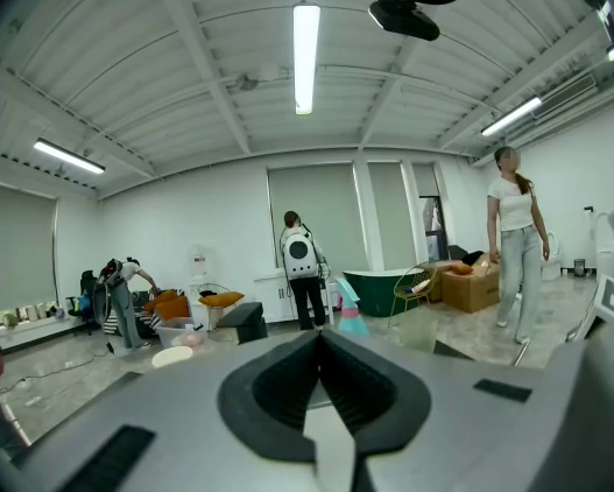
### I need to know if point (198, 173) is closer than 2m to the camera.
No.

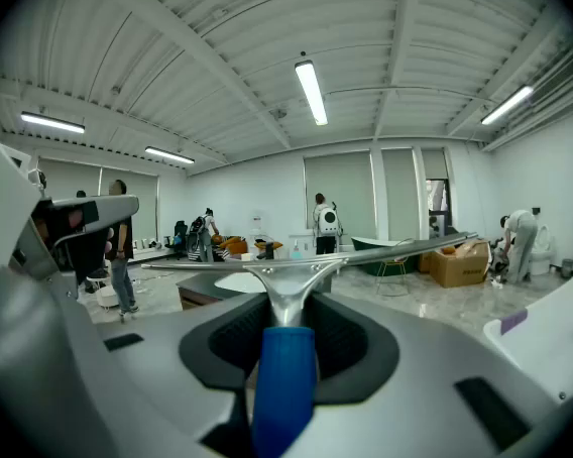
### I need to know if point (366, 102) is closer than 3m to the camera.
Yes.

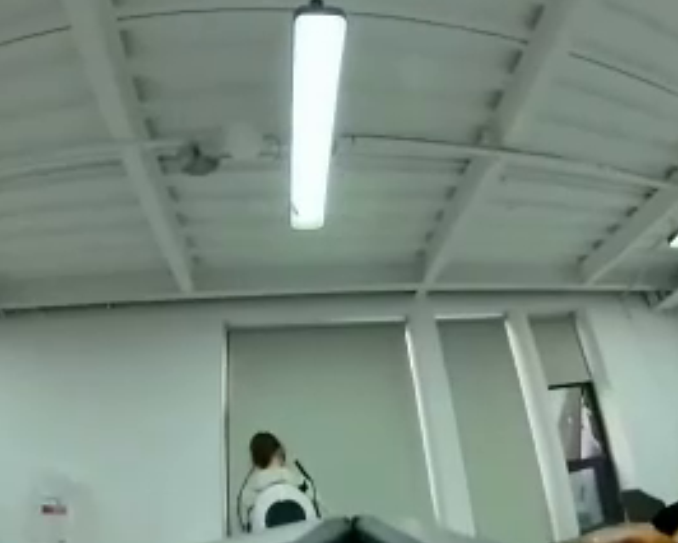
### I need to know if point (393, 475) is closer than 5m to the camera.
Yes.

